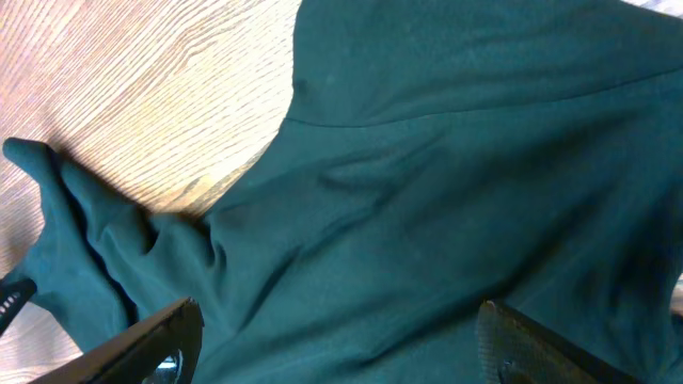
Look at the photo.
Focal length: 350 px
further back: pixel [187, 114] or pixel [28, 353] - Pixel [28, 353]
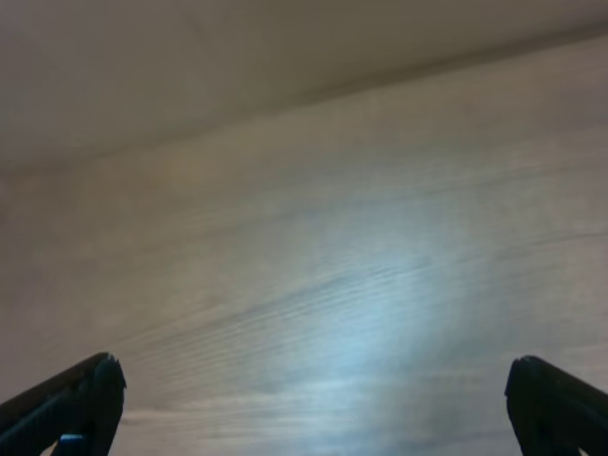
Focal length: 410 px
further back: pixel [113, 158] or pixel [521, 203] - Pixel [113, 158]
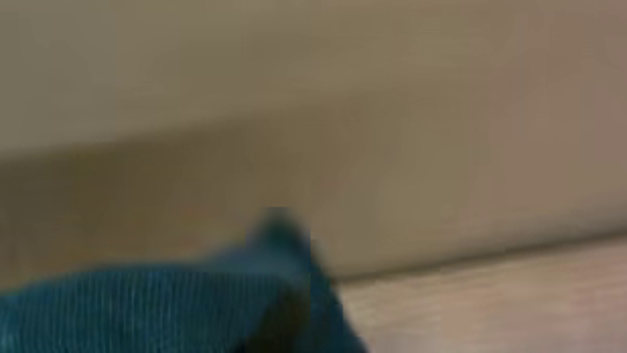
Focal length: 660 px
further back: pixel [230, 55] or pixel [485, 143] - Pixel [485, 143]
